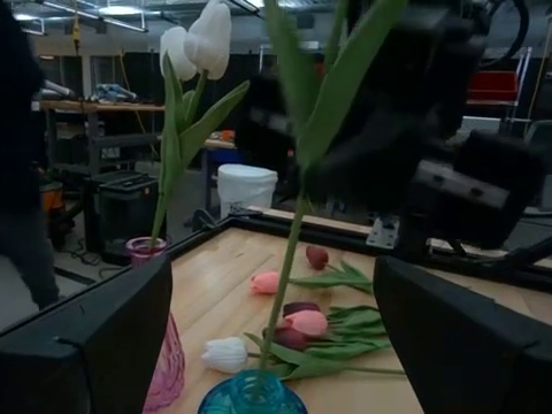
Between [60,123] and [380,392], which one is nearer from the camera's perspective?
[380,392]

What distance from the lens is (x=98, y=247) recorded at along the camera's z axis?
2.557 m

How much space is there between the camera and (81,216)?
2878 mm

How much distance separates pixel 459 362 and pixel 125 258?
261.5 cm

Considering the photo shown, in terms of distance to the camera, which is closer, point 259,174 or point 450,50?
point 450,50

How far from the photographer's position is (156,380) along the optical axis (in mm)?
319

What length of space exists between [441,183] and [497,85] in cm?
399.1

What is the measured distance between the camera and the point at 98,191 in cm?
238.5

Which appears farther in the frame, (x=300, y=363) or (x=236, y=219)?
(x=236, y=219)

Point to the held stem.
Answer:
[285, 276]

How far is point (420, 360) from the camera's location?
87 millimetres

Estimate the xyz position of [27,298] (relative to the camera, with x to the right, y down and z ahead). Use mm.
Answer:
(-1355, 499, 1900)

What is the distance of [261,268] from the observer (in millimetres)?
631

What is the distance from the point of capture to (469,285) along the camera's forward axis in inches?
24.76

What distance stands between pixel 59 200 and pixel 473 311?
3.086m

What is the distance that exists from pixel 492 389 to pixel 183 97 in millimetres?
239

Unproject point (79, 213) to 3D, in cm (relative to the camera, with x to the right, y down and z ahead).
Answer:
(-157.5, 5.1, 285.7)

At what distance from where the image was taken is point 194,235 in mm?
719
